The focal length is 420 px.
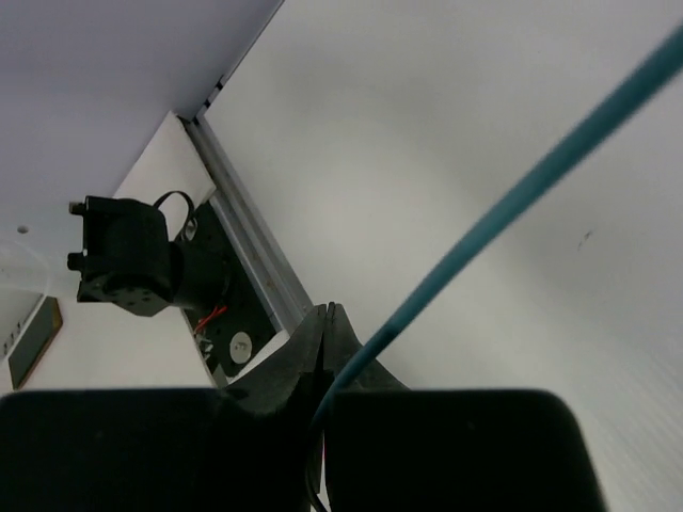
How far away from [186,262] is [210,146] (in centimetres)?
19.3

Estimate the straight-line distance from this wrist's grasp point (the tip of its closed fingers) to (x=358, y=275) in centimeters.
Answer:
19.9

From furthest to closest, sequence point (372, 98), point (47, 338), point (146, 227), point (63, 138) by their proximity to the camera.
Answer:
point (47, 338)
point (63, 138)
point (372, 98)
point (146, 227)

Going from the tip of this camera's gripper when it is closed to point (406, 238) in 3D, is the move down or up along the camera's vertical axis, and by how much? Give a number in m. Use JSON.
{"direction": "up", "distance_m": 0.035}

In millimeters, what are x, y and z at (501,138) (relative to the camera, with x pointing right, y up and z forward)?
(111, 86, 297)

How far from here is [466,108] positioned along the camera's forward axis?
31.7 centimetres

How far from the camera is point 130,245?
331mm

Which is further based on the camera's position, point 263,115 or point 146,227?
point 263,115

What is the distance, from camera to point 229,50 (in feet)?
1.835

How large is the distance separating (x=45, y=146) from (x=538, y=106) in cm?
58.3

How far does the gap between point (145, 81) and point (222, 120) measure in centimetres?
13.0

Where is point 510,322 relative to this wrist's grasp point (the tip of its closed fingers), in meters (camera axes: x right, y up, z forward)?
(0.112, -0.021, 0.120)

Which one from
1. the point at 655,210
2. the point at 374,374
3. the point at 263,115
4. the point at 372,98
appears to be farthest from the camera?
the point at 263,115

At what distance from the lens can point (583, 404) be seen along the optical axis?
9.33 inches

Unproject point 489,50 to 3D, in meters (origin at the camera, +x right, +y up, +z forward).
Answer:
(0.110, 0.157, 0.315)

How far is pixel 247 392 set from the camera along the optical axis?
0.074m

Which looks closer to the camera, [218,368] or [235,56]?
[218,368]

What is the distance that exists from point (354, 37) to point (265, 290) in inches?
10.10

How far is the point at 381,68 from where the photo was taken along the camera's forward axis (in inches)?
14.76

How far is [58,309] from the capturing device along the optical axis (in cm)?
66.8

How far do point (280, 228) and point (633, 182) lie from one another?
0.942 feet

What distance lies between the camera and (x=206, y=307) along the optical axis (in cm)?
42.2

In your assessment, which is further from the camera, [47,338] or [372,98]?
[47,338]

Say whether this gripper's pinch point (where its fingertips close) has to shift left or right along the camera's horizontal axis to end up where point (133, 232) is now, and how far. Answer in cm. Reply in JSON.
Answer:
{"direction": "left", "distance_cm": 16.3}

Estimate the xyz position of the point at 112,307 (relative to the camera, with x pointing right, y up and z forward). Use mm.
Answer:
(-320, -67, 580)

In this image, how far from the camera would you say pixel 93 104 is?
0.533m

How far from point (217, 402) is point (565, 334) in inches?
10.25
